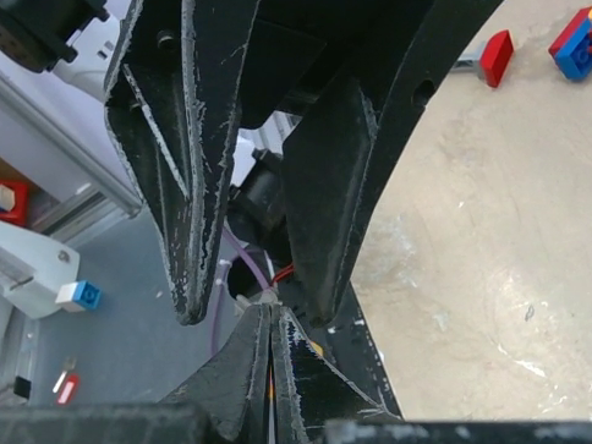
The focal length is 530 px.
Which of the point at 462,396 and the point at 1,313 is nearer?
the point at 462,396

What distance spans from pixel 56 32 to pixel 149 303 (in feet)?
1.33

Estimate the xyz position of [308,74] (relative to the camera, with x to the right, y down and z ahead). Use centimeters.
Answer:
(0.4, -5.1, 18.6)

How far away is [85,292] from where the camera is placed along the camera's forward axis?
0.78 meters

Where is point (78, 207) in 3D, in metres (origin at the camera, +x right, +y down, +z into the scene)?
(-0.453, -0.030, 1.091)

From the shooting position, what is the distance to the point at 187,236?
5.82 inches

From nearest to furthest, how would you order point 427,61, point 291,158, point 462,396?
point 427,61
point 291,158
point 462,396

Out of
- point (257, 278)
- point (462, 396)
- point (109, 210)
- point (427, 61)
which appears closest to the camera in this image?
point (427, 61)

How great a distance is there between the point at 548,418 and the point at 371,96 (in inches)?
14.43

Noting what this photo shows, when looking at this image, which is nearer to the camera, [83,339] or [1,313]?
[83,339]

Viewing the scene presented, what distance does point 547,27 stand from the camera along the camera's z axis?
663mm

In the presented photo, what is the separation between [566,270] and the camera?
479 mm

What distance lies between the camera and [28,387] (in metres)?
0.76

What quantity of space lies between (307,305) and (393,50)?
3.24 inches

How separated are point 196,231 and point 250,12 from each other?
57 millimetres

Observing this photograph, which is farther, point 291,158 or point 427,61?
point 291,158

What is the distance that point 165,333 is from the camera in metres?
0.68

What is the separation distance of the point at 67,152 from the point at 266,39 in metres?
0.71

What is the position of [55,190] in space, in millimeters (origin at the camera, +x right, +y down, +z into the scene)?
(-512, -67, 1112)

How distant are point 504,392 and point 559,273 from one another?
12.0 cm

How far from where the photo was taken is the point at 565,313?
1.503ft

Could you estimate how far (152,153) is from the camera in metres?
0.17

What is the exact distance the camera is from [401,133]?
0.16m
